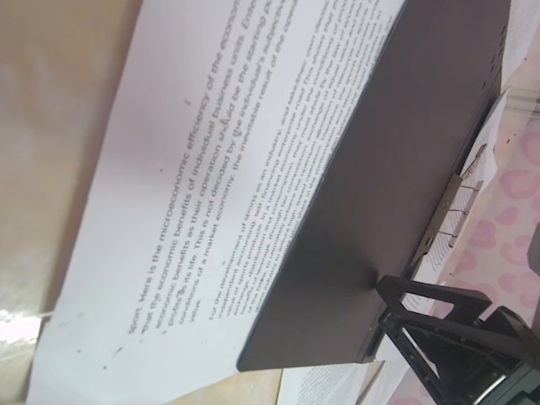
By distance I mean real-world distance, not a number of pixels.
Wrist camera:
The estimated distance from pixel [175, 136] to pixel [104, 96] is 0.026 meters.
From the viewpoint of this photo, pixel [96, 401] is 0.110 meters away.
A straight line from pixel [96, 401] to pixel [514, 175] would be 0.915 meters long.
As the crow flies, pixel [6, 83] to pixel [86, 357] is 0.076 meters.
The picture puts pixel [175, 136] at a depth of 0.105 meters.
